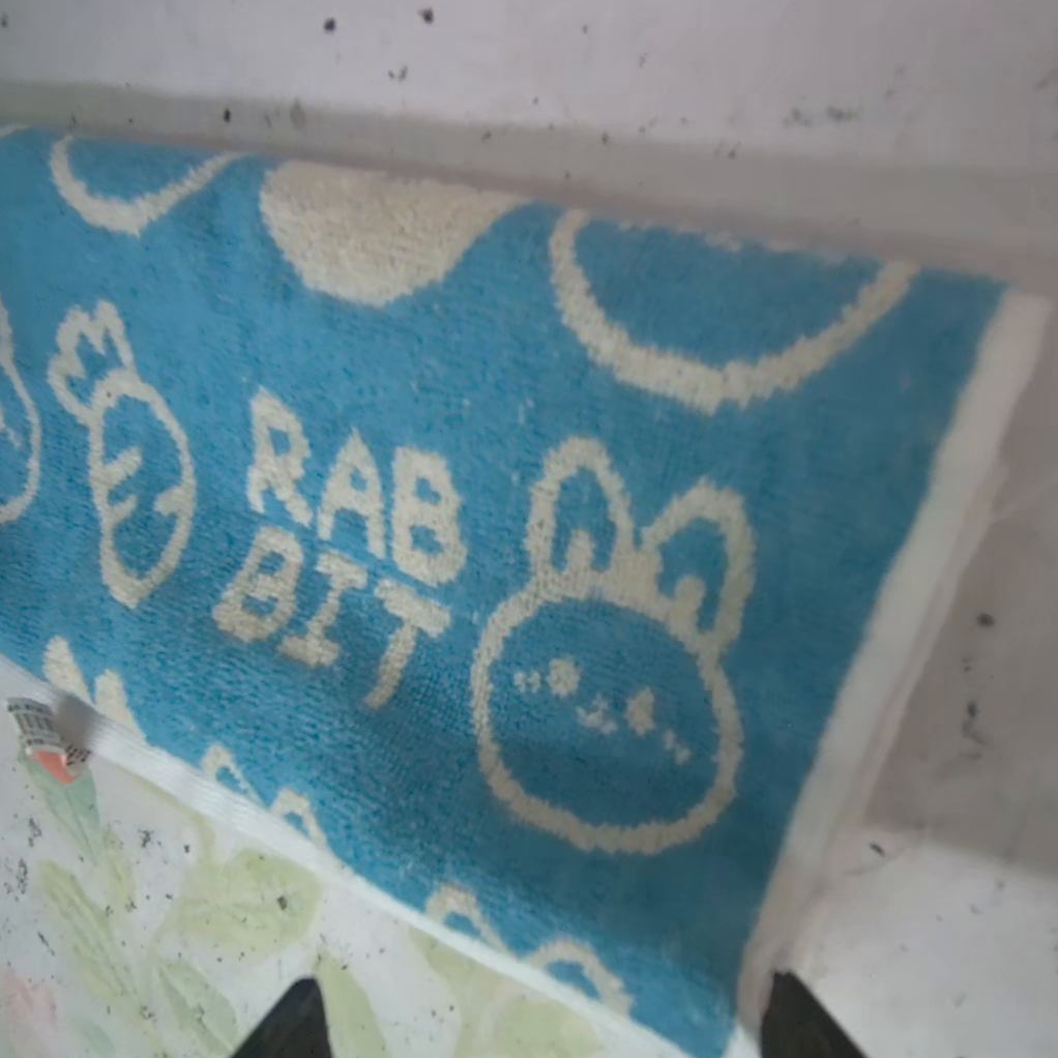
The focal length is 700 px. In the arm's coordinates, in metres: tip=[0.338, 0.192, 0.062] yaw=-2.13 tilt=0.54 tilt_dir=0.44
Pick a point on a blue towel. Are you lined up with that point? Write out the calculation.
Blue towel: at (449, 490)
Spot straight below the gripper: (589, 937)
Gap right in the image ≈ -0.029 m
Gap up in the image ≈ 0.065 m
Image right, in the arm's axes = (cos(yaw), sin(yaw)) = (cos(-2.13), sin(-2.13)) = (-0.531, -0.848)
Image up, in the arm's axes = (-sin(yaw), cos(yaw)) = (0.848, -0.531)
Move = gap right × image right + gap up × image up = -0.029 × (-0.531, -0.848) + 0.065 × (0.848, -0.531) = (0.071, -0.010) m
Target = tip + move = (0.338, 0.192) + (0.071, -0.010) = (0.409, 0.182) m
Length of the move = √(0.071² + (-0.010)²) = 0.072 m
Lined up (within 0.02 m)? 0.072 ≥ 0.02, so no
